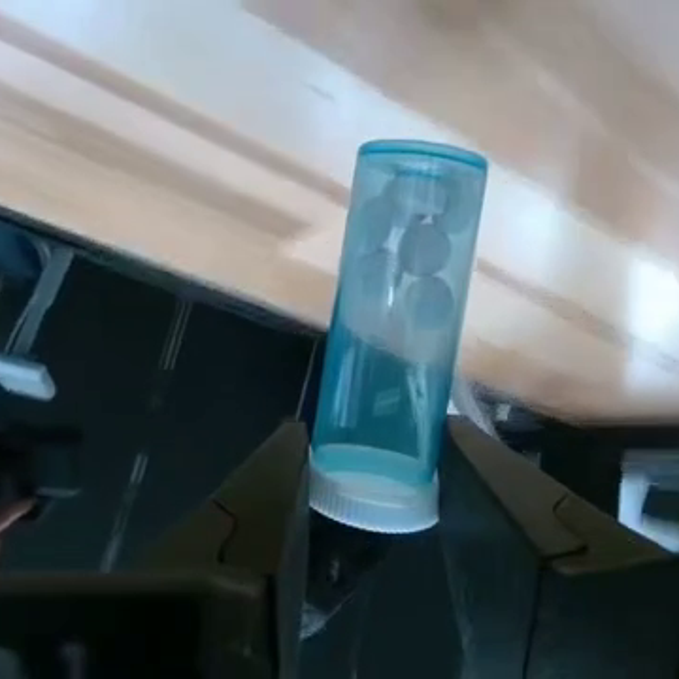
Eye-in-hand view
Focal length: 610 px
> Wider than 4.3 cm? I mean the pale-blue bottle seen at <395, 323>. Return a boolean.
False
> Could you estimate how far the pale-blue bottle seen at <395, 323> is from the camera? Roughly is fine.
Approx. 10 cm.
